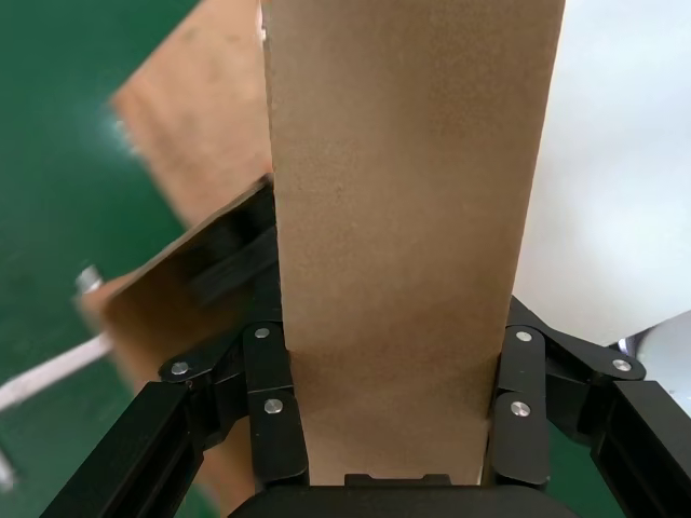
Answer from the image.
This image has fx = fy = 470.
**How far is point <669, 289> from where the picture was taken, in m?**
0.552 m

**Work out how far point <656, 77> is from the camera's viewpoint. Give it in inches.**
19.2 in

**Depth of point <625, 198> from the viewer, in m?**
0.533 m

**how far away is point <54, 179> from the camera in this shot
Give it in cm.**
92.3 cm

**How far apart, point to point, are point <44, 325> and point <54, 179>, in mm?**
326 mm

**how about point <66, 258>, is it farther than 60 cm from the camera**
Yes

